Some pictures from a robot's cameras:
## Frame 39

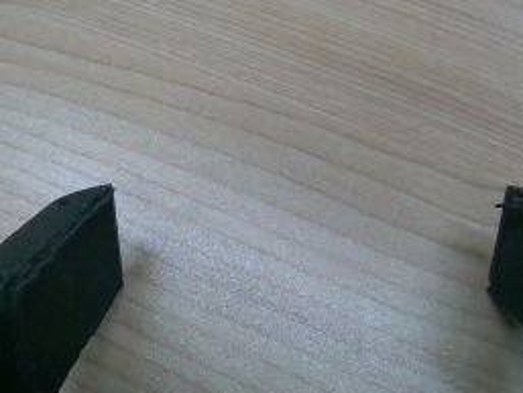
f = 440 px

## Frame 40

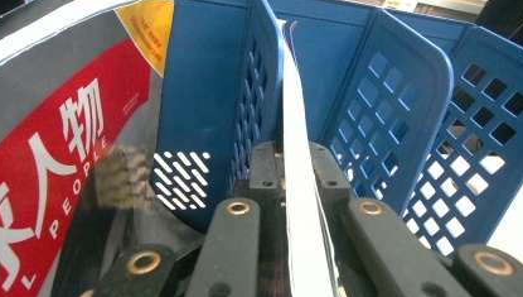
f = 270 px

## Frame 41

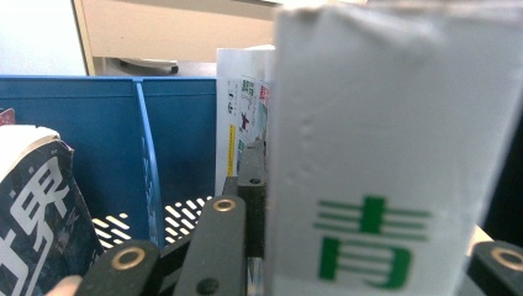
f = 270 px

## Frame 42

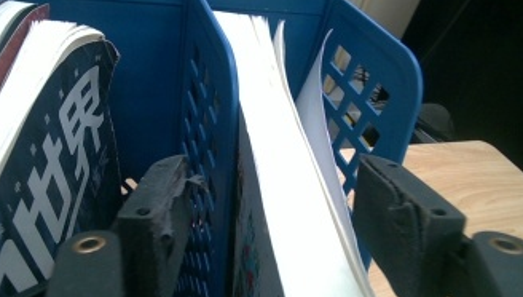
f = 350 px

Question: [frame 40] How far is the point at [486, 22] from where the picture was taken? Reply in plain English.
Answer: The point at [486, 22] is at a depth of 121.1 cm.

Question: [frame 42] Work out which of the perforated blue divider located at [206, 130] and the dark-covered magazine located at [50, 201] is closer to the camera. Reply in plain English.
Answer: Of the perforated blue divider located at [206, 130] and the dark-covered magazine located at [50, 201], the one in front from the camera's view is the dark-covered magazine.

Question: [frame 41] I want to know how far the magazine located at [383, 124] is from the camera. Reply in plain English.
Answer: Measured from the camera, the magazine located at [383, 124] is 4.6 cm away.

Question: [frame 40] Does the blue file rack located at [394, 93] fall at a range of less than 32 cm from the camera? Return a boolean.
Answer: true

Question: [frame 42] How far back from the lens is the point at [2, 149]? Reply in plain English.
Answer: The z-distance from the camera to the point at [2, 149] is 7.8 cm.

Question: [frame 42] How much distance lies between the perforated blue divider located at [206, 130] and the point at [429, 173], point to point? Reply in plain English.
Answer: Measured point to point, the perforated blue divider located at [206, 130] and the point at [429, 173] are 50.0 cm apart.

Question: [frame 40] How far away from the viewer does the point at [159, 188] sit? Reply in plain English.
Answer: The estimated depth of the point at [159, 188] from the camera is 26.1 cm.

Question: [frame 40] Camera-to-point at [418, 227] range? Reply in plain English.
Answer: The distance between the camera and the point at [418, 227] comes out to 24.9 cm.

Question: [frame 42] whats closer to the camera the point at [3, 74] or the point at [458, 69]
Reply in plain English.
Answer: The nearer to the camera, of the point at [3, 74] and the point at [458, 69], is the point at [3, 74].

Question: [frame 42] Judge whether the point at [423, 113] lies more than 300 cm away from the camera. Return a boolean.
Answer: false

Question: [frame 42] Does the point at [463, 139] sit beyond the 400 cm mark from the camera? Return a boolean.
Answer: false

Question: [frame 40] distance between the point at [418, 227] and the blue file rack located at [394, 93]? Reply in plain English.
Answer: The actual distance between the point at [418, 227] and the blue file rack located at [394, 93] is close to 15.2 cm.

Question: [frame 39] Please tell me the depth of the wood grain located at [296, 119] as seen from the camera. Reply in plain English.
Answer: The scene depth at the wood grain located at [296, 119] is 12.0 cm.

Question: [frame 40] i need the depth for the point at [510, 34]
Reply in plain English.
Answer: Measured from the camera, the point at [510, 34] is 119.9 cm away.

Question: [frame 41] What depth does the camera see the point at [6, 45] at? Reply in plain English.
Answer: Along the camera's viewing axis, the point at [6, 45] is 107.7 cm out.

